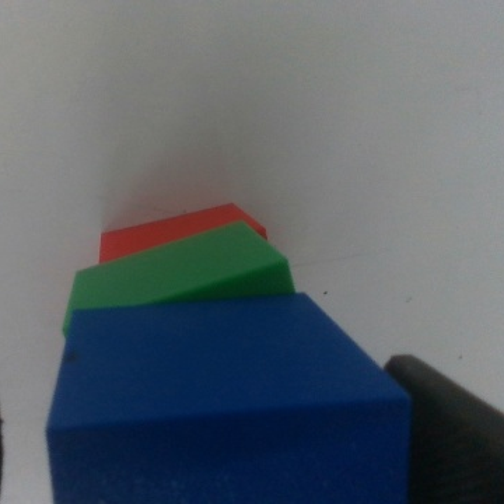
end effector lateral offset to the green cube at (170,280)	Left: 6mm.
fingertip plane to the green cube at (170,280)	45mm.
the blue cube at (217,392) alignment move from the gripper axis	Right: 2mm, then up: 10mm.
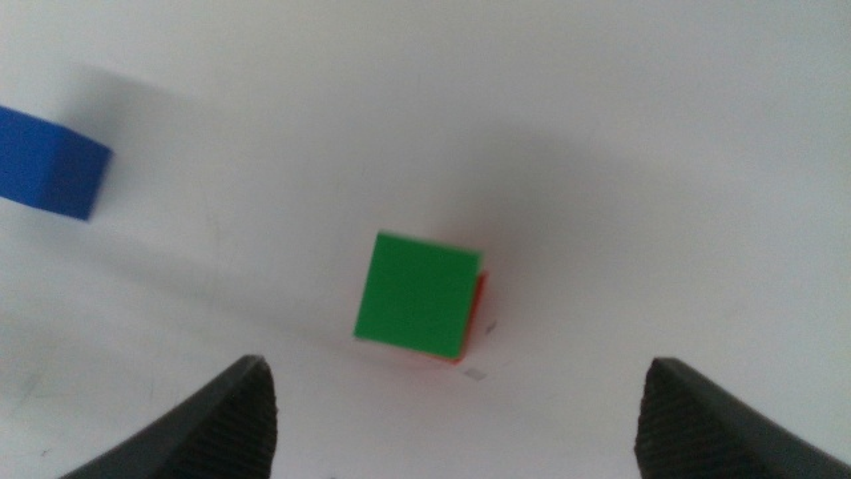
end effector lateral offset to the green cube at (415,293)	Left: 10mm.
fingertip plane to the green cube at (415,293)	133mm.
